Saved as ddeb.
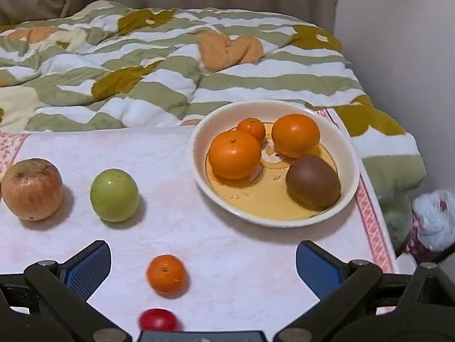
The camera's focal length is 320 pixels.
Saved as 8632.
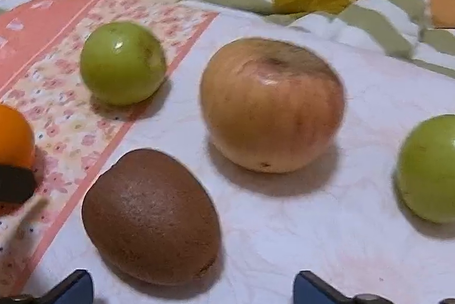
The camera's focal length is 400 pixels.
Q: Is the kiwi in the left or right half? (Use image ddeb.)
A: right
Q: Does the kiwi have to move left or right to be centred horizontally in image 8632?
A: right
